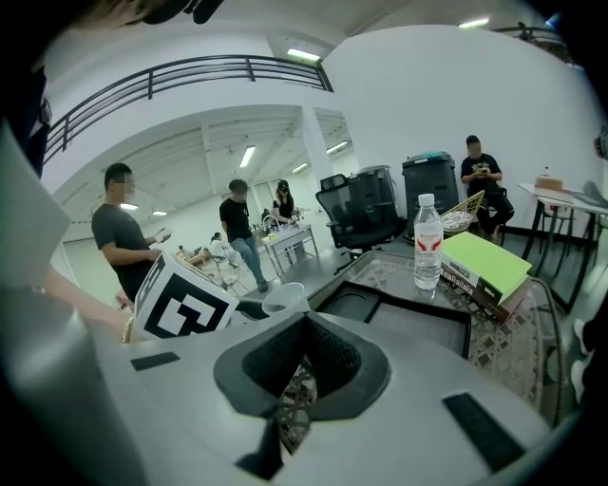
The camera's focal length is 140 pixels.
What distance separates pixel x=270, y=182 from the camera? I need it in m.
I'd say 5.68 m.
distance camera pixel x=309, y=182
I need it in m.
It's roughly 6.42 m from the lens.
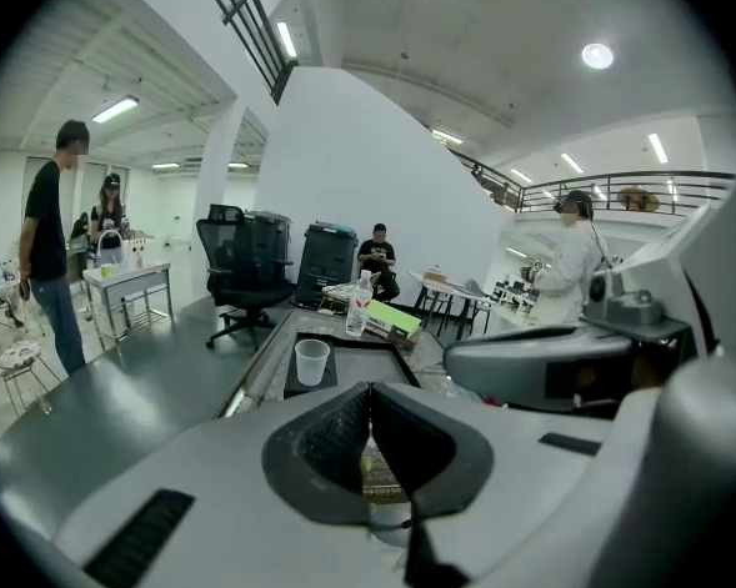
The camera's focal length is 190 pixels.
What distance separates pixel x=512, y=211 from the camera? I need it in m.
I'd say 5.07 m.
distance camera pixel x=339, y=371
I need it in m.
It's roughly 0.49 m from the lens.
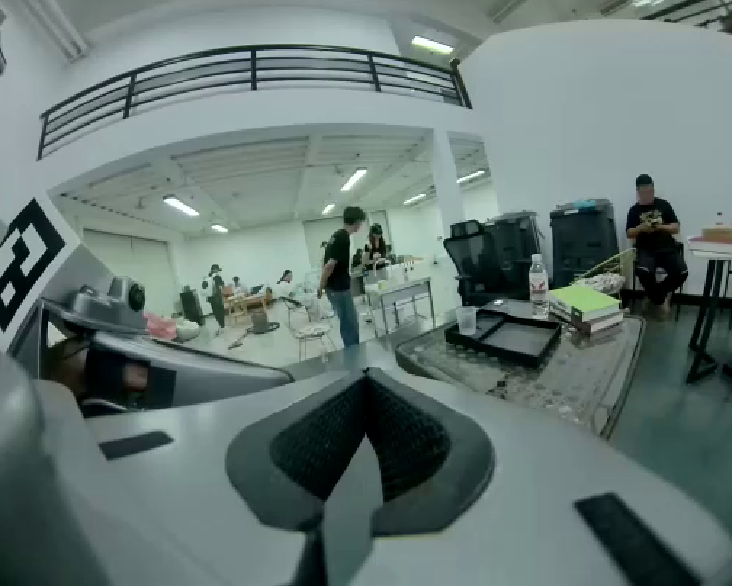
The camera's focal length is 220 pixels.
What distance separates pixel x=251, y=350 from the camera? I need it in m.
I'd say 3.62 m.
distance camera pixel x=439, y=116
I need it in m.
It's roughly 2.54 m from the lens.
